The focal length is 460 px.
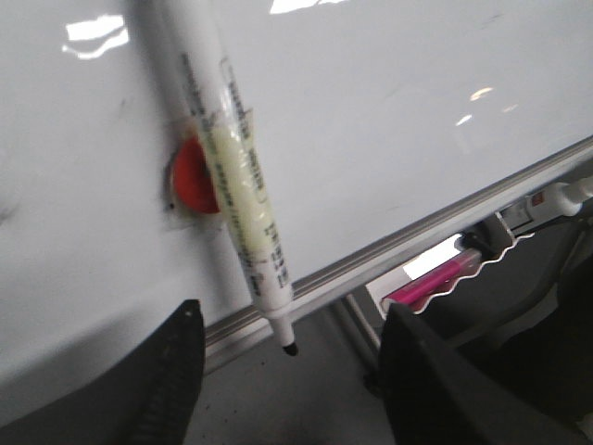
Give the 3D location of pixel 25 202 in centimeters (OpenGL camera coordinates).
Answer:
(-7.3, 0.0, -12.3)

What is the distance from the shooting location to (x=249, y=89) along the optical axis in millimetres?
154

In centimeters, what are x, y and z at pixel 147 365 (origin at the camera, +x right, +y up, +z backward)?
(-2.6, -2.8, -8.0)

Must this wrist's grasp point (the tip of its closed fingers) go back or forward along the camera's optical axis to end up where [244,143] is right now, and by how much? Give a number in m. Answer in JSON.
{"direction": "forward", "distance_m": 0.021}

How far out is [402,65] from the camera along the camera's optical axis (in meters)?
0.196

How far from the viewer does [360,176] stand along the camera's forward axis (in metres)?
0.204

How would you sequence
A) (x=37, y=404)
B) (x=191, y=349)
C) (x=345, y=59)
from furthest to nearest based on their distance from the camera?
(x=345, y=59) → (x=37, y=404) → (x=191, y=349)

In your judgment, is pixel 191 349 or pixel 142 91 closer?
pixel 191 349

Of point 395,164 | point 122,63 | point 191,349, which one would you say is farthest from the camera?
point 395,164

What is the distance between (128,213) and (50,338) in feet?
0.148

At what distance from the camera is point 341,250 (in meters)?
0.215

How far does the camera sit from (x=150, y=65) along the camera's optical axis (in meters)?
0.131

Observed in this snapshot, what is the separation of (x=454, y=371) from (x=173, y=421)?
0.172 ft

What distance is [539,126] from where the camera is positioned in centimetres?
29.6

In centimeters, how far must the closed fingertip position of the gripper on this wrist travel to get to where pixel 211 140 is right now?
6.0

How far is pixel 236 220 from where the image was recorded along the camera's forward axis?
14.5 centimetres

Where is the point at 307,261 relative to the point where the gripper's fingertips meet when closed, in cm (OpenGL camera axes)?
(0.5, 0.7, -8.6)

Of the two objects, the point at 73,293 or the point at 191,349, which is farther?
the point at 73,293

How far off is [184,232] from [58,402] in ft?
0.212

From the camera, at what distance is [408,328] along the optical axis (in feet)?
0.320

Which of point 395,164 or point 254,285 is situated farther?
point 395,164

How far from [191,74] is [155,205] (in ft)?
0.145

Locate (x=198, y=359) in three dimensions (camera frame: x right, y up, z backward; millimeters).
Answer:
(-22, -35, -103)

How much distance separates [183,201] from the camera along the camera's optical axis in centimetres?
15.1

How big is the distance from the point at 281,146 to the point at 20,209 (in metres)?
0.086

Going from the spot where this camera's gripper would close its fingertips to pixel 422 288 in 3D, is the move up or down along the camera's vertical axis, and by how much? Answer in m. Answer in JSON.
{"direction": "down", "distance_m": 0.047}

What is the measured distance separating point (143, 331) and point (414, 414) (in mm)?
105
